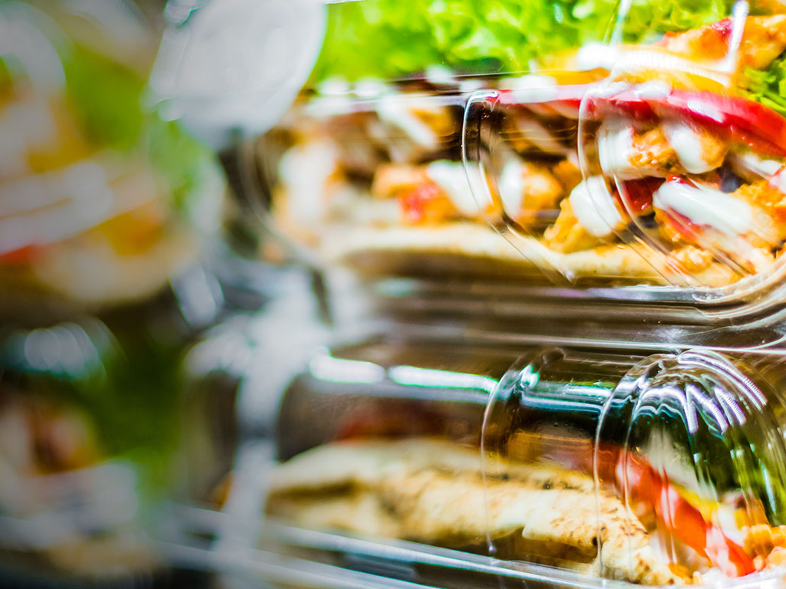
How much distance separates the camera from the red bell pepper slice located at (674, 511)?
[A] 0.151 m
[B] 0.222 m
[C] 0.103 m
[B] 0.222 m
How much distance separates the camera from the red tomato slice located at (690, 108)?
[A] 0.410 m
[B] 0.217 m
[B] 0.217 m
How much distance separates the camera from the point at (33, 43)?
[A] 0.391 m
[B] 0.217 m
[A] 0.391 m
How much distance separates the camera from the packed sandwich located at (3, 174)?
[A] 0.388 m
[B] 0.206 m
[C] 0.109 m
[A] 0.388 m
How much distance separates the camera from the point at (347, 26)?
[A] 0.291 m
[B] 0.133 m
[A] 0.291 m
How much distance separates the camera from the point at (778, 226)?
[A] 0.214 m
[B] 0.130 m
[A] 0.214 m
